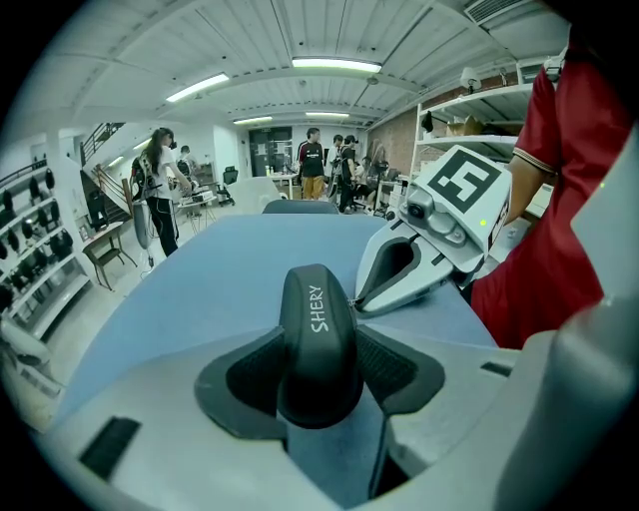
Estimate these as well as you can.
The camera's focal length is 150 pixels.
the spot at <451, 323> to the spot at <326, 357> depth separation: 9 centimetres.
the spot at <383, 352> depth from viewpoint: 7 centimetres.
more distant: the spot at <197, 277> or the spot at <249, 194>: The spot at <249, 194>.
